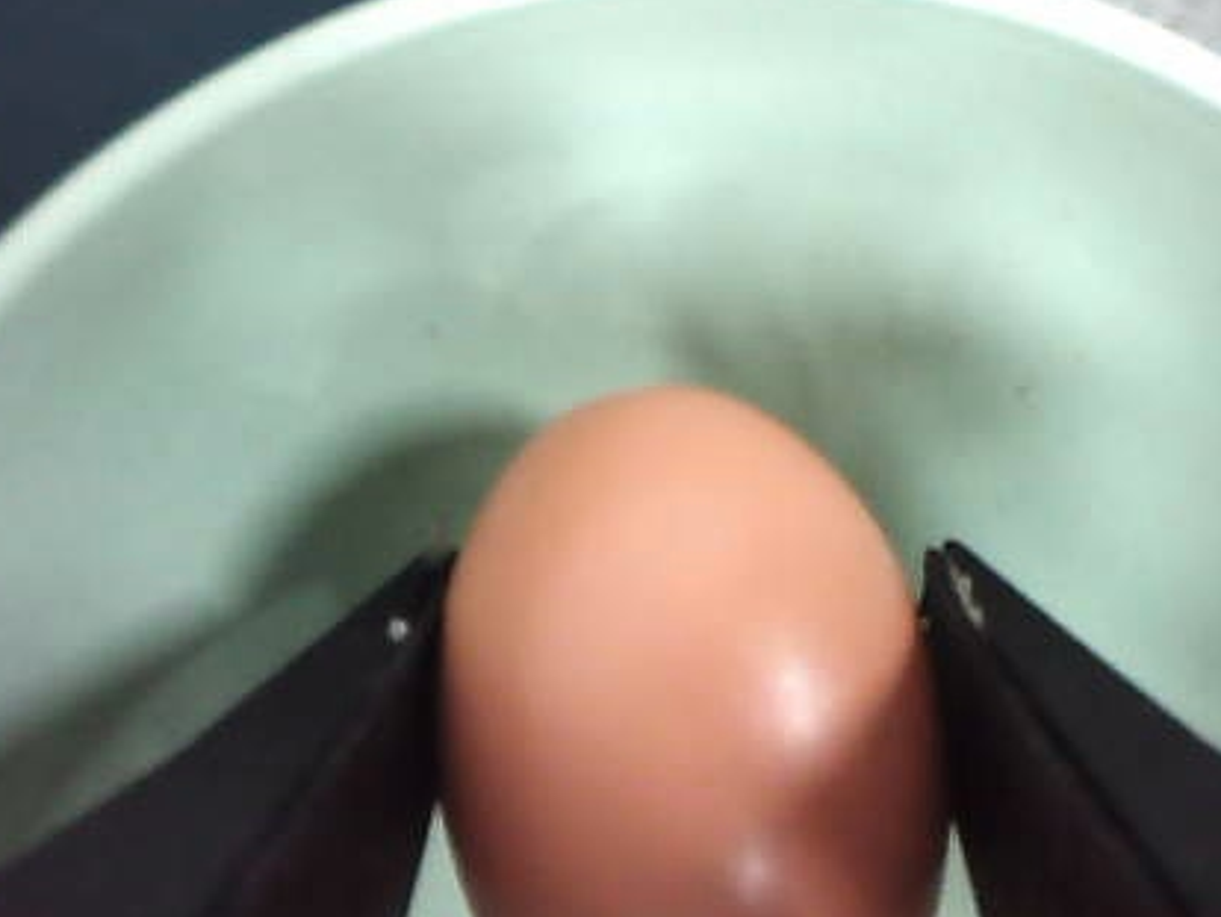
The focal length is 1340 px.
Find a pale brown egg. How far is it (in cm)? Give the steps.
Position in the image: (697, 762)
Edges: (443, 681), (927, 681)
Size in the image = 927 - 443 = 484 px
Real size ≈ 3.9 cm
Distance from the camera = focal length * real size / size in the image = 1340 * 3.9 / 484 = 10.8 cm
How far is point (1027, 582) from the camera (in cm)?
14.1
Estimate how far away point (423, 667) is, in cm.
10.6
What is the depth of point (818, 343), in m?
0.14
